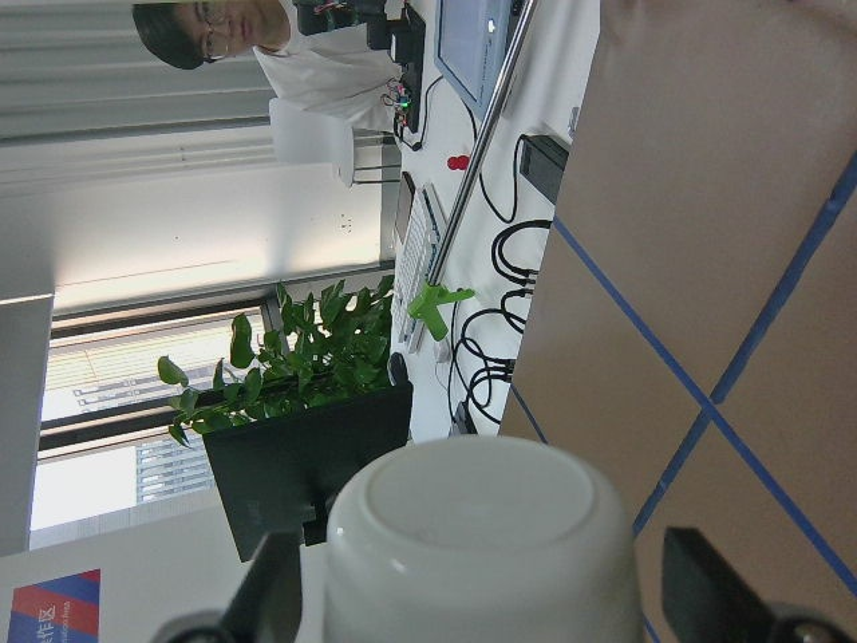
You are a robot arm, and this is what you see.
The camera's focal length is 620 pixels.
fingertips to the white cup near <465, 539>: 2.0 in.
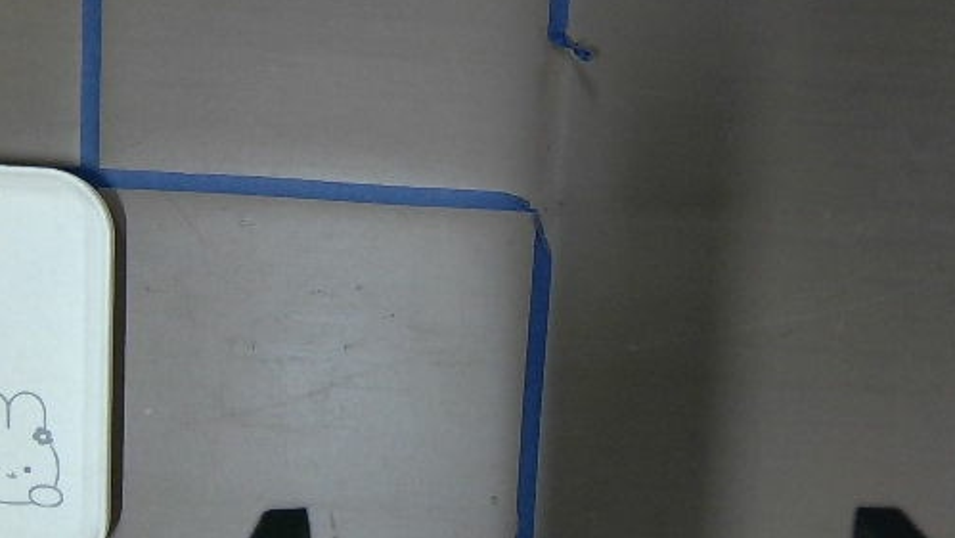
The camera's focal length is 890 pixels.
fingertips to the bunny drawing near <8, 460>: 17.4 in.
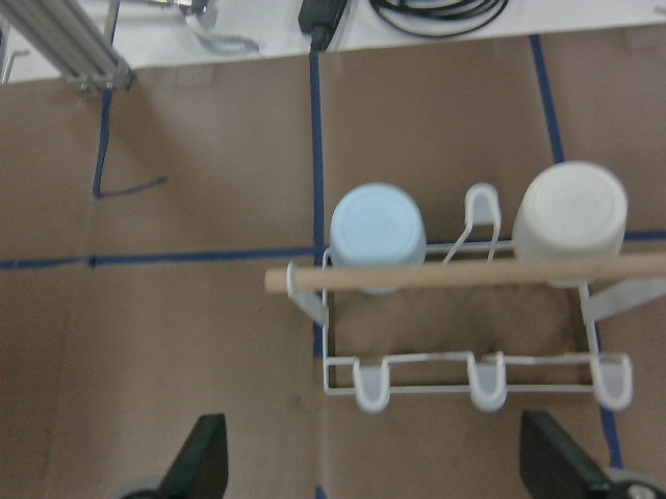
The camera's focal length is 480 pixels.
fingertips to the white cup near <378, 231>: 6.1 in.
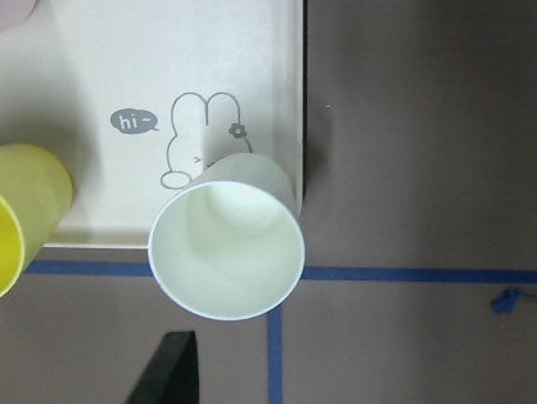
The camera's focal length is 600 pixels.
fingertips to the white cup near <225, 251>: 8.5 in.
